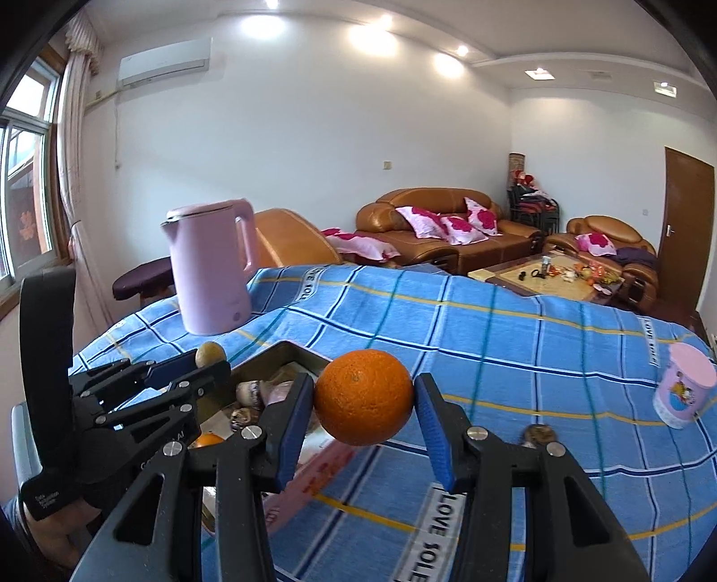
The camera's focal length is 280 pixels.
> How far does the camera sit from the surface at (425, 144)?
263.4 cm.
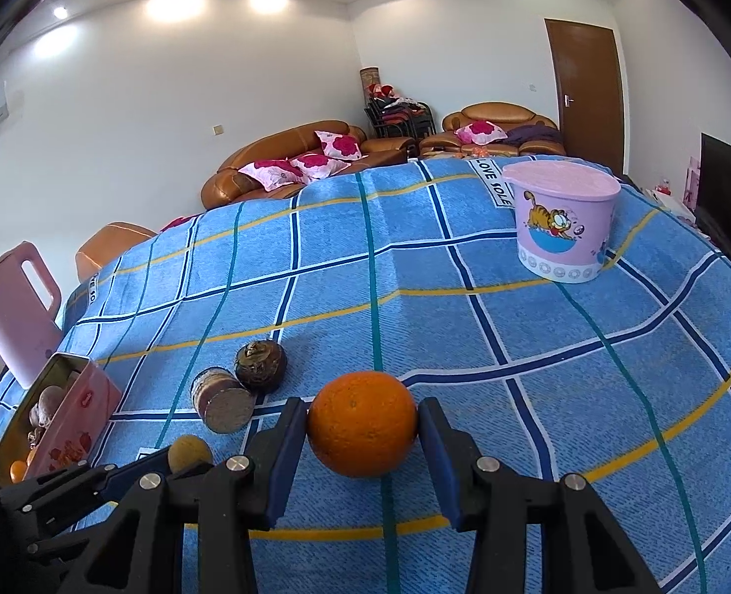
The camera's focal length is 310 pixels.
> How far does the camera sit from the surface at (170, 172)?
194.7 cm.
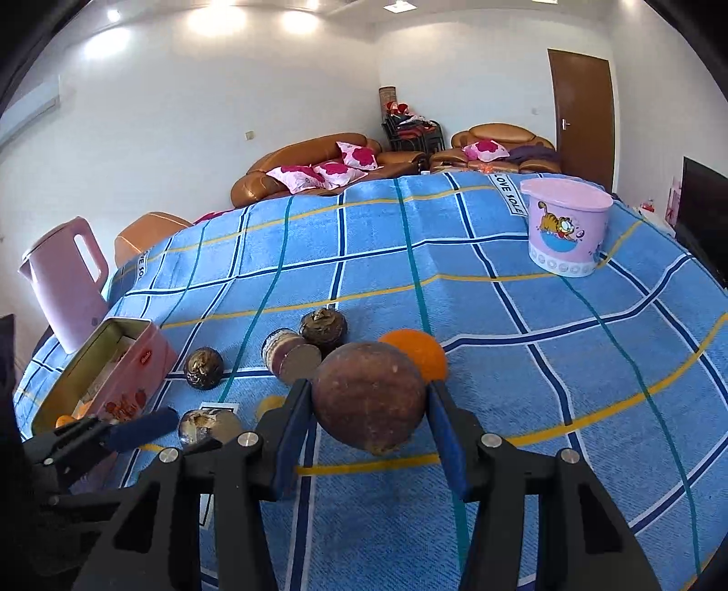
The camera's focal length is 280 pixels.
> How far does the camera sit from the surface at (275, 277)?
31.4 cm.
